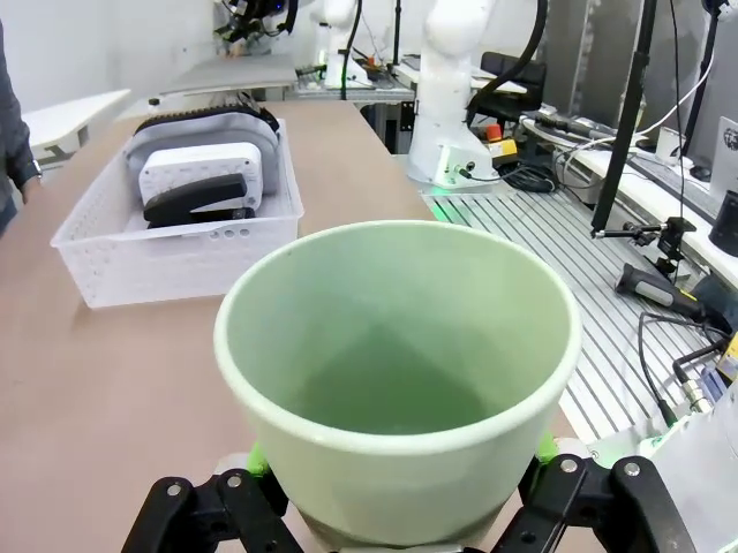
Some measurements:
Prompt: nearer the camera? pixel (505,263) or pixel (457,531)
Response: pixel (457,531)

Prompt: is pixel (601,320) nearer to camera compared to pixel (522,228)
(yes/no)
Response: yes

Prompt: Tell me how far into the scene pixel (415,203) sits, measured from the camera. Measure in mm. Leave out the unit.
Response: 500

Prompt: Compute the norm of the vector from pixel (522,228) to pixel (415,203). Measure in mm. Leave out the unit.
Response: 364

Prompt: Pixel (601,320) from pixel (505,263), distance (mm)? Leave out the unit.
Response: 549

Prompt: i need the depth for pixel (230,70)
Measure in mm. Leave out the unit.
Response: 1921

Prompt: Measure the straight-line distance from pixel (457,531) to pixel (479,371). Measure in mm. Leave out the unit.
Response: 58

